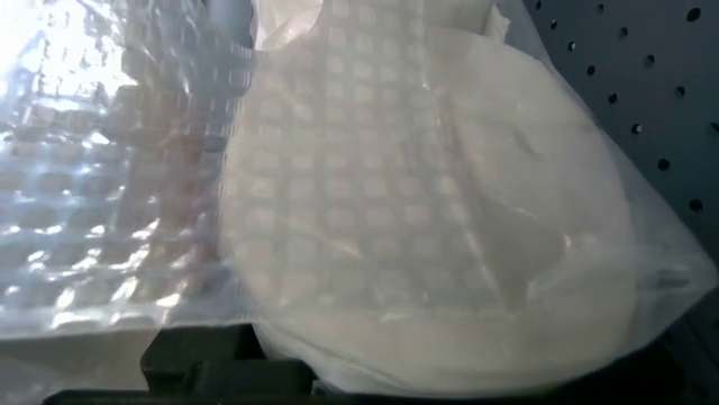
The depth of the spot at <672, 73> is 6.3 inches.
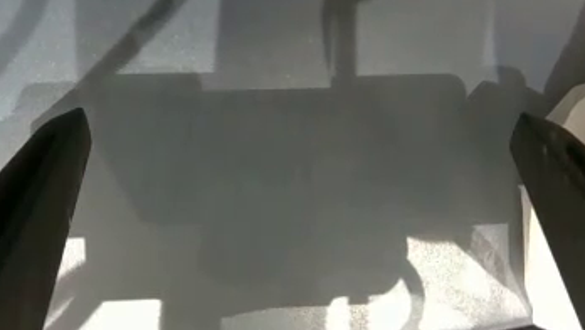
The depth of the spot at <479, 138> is 5.5 inches.
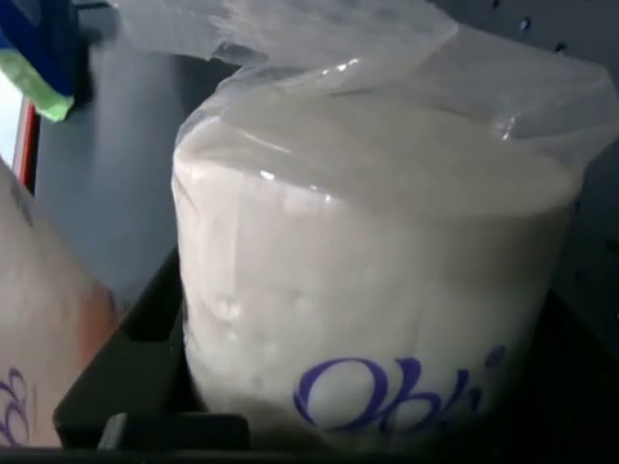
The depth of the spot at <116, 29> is 19.5 inches.
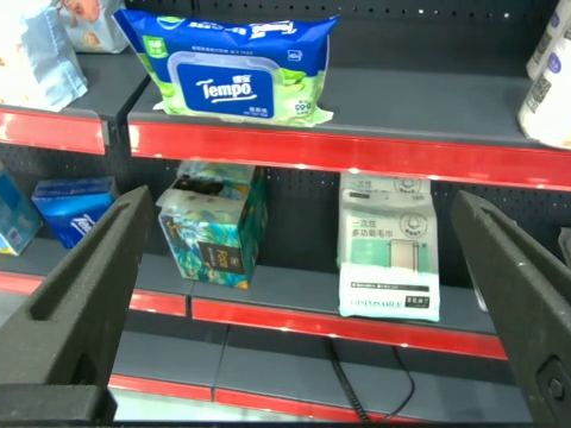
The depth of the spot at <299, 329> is 26.7 inches.
